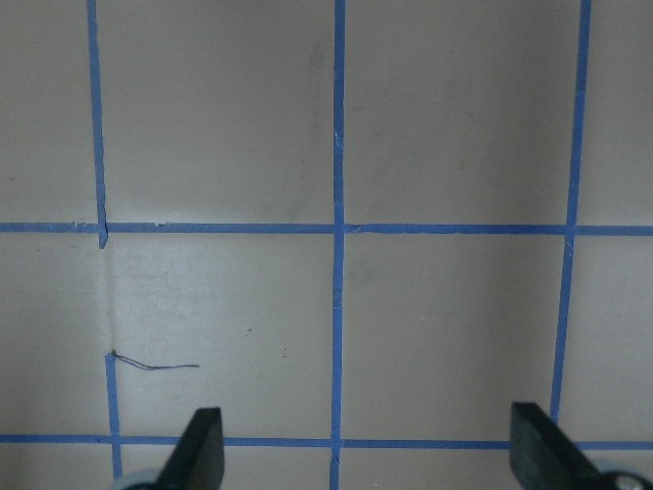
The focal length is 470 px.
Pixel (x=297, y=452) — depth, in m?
0.530 m
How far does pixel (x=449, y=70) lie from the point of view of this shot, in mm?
468 mm
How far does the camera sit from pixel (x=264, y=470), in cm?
53.4 cm
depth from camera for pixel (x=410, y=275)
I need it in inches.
19.6 in
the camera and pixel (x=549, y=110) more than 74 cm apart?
no
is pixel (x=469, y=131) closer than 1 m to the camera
yes
